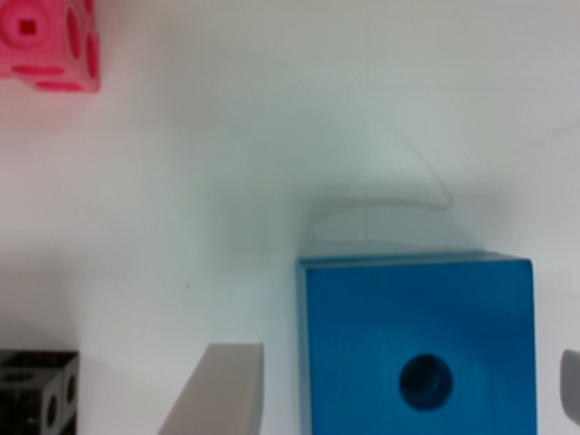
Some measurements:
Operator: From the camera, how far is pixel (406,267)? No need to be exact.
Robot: 16cm
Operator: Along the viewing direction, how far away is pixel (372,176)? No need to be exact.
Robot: 19cm
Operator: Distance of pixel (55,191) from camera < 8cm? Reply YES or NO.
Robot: NO
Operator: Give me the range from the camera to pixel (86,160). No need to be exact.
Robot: 18cm
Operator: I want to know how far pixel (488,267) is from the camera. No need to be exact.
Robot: 17cm
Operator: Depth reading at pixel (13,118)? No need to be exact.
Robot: 18cm
